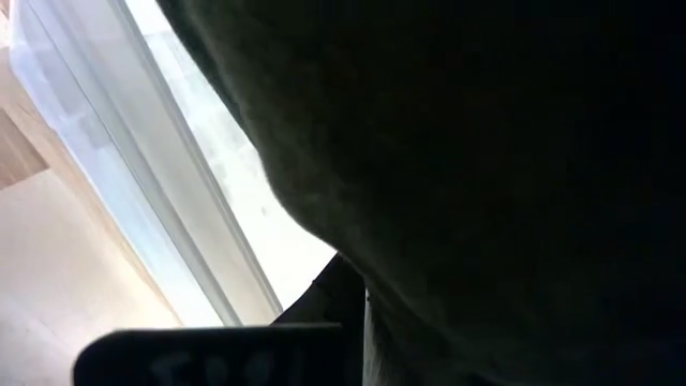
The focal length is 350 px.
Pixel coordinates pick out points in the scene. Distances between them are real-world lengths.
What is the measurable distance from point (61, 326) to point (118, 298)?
0.084 feet

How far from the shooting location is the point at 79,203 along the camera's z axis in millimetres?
175

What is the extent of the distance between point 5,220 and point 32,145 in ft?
0.118

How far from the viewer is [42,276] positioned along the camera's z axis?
0.164 meters

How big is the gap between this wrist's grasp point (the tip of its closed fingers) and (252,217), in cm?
16.4

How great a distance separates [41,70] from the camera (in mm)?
165

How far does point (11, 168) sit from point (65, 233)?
1.44 inches

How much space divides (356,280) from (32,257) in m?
0.172

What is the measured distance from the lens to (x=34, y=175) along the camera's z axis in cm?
16.3

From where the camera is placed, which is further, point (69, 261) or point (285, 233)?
point (285, 233)

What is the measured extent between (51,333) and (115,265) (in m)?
0.039

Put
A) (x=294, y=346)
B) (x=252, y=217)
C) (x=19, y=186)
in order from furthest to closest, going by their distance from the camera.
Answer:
1. (x=252, y=217)
2. (x=19, y=186)
3. (x=294, y=346)

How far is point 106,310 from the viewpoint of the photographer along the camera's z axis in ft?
0.601

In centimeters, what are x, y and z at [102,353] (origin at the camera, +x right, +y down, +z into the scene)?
(-2.6, 1.6, 3.6)

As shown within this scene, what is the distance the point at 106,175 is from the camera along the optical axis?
18.5cm

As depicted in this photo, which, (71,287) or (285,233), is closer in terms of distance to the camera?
(71,287)

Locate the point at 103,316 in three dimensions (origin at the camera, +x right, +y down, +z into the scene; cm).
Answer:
(-12.9, 6.4, 18.2)

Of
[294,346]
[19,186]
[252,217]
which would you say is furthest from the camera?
[252,217]

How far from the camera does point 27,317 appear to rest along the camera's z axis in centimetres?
16.0

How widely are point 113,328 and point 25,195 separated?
0.261 feet

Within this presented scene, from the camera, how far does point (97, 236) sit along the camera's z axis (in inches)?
7.13

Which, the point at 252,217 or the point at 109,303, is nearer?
the point at 109,303

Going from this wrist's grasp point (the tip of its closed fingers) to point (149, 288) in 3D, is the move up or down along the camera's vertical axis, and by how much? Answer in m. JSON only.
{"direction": "down", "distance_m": 0.035}

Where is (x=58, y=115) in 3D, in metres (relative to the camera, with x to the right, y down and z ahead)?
(-0.142, -0.040, 0.170)

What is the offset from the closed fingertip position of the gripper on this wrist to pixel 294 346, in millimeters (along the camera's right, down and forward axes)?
(-15, -3, -74)

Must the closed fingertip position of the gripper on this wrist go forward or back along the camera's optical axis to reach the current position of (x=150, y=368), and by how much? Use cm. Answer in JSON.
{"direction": "back", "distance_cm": 7.3}

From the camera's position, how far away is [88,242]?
178mm
